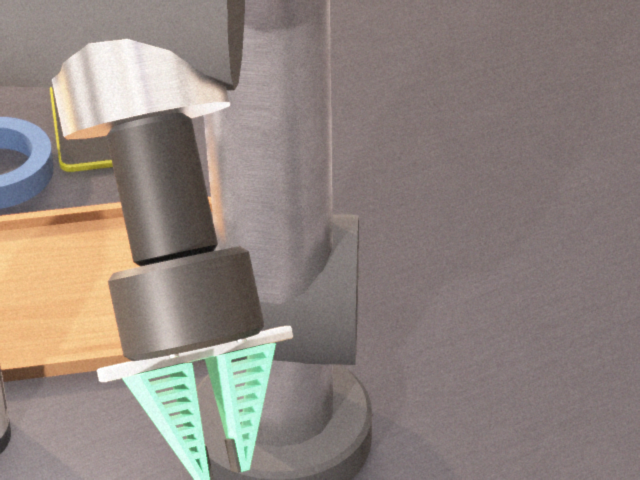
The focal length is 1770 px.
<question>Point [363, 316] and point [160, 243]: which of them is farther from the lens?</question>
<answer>point [363, 316]</answer>
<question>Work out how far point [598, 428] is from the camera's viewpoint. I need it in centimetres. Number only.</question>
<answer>135</answer>
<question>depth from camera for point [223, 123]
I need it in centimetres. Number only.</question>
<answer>107</answer>
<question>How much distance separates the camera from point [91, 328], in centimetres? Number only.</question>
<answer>144</answer>
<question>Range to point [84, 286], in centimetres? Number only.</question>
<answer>148</answer>
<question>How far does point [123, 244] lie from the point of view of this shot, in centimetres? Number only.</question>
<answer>153</answer>
